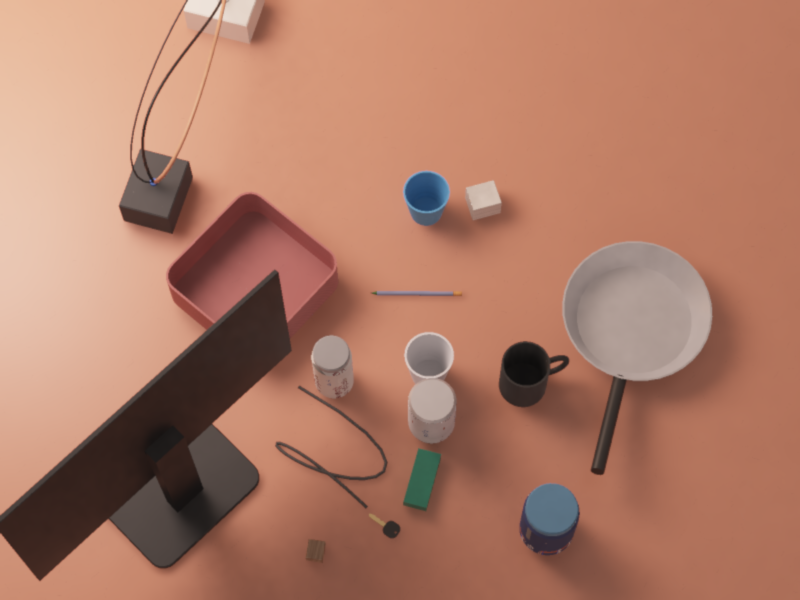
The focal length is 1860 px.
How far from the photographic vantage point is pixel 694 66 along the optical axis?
3185mm

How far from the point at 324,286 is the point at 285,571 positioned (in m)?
0.457

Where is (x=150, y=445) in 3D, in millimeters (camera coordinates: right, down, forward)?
(-356, 207, 2646)

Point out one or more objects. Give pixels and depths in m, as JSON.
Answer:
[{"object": "jar", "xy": [332, 367], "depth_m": 2.844}]

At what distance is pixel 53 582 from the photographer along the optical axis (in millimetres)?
2857

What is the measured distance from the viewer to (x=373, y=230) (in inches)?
121.02

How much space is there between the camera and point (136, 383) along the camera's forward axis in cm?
297.6

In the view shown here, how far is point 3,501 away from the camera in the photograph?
2905 millimetres

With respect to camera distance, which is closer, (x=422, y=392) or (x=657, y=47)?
(x=422, y=392)

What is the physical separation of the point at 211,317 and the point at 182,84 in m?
0.434

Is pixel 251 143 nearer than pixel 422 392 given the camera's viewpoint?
No

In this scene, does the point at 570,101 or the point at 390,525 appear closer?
the point at 390,525

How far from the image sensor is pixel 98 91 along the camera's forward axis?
317.1cm

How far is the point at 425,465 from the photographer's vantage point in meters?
2.902

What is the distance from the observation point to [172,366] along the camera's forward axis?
249.5cm

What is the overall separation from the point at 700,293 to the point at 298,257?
2.156 feet

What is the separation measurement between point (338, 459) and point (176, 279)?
403 mm

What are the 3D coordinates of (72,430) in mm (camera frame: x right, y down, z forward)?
(-520, 207, 2948)
